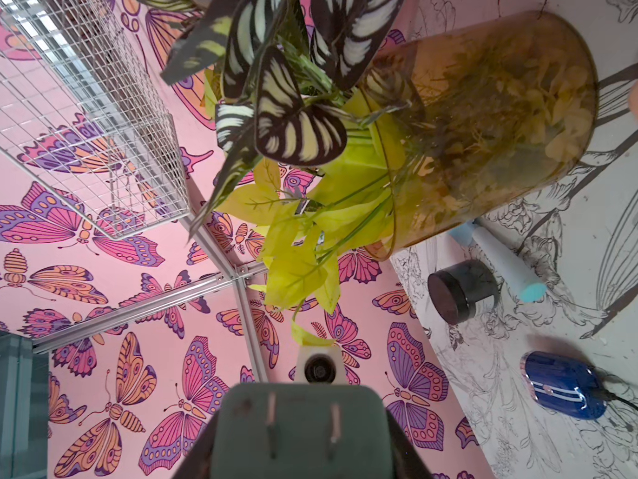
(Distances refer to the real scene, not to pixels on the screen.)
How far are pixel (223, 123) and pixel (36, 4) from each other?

22.1 cm

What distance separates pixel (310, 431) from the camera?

6.8 cm

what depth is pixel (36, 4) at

26.4 cm

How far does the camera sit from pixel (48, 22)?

27.8 cm

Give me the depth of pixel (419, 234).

25.7 cm

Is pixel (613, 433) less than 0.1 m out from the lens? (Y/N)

N

